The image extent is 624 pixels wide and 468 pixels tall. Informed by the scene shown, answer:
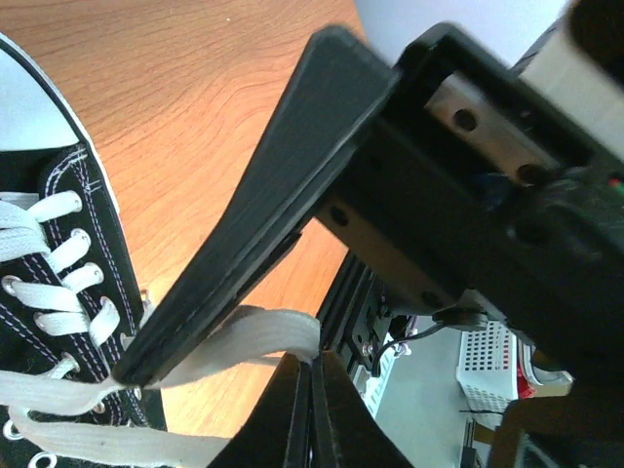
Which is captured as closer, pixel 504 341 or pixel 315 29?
pixel 315 29

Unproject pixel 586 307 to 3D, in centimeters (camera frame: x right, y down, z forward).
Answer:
(6.2, 1.6, 8.4)

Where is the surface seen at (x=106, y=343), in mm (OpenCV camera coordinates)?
(-75, 40, 141)

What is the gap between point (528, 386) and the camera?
0.66 m

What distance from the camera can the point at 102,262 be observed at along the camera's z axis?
6.42 inches

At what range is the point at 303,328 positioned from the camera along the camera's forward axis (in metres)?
0.09

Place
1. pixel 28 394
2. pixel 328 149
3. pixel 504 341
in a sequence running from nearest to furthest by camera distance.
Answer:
pixel 328 149
pixel 28 394
pixel 504 341

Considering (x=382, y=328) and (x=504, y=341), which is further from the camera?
(x=504, y=341)

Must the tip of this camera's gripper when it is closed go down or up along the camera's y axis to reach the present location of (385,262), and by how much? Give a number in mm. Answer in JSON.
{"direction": "up", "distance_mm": 26}

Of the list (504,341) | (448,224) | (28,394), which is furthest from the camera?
(504,341)

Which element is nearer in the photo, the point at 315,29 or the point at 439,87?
the point at 439,87

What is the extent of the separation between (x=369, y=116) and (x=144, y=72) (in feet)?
0.70

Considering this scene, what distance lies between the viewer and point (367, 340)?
425mm

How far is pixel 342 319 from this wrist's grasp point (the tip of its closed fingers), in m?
0.31

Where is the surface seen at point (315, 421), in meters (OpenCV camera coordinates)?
(0.001, 0.032, 0.065)

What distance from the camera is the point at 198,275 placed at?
6.8 centimetres

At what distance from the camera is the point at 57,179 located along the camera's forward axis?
153 mm

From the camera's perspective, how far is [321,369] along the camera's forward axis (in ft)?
0.27

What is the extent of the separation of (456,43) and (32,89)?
16.1 cm

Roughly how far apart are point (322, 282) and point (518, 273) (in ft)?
0.97

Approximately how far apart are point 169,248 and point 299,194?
19.1 centimetres

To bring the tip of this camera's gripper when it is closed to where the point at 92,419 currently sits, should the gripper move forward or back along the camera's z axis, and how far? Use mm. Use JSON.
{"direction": "forward", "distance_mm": 54}

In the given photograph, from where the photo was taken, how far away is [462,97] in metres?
0.08

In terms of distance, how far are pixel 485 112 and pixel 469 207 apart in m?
0.02

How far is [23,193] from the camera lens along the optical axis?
14.5cm

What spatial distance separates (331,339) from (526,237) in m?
0.32

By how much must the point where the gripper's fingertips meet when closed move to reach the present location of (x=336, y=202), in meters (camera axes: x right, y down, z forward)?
(0.008, -0.044, 0.017)
